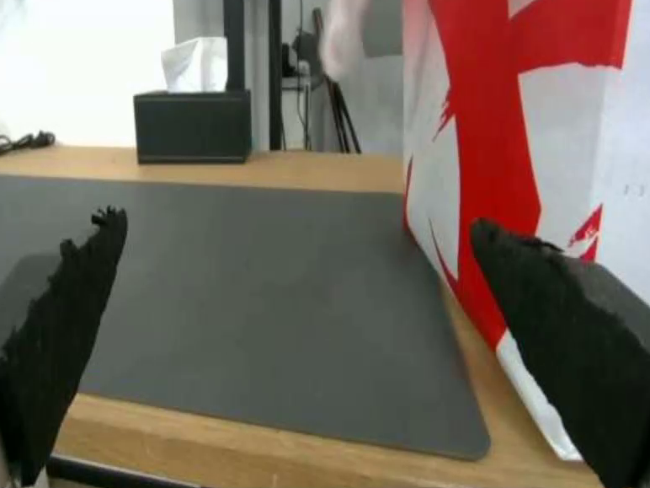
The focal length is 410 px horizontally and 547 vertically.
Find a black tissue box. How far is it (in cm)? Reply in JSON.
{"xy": [182, 128], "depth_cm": 73.6}
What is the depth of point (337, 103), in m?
2.555
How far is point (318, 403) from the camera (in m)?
0.235
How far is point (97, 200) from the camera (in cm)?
56.3
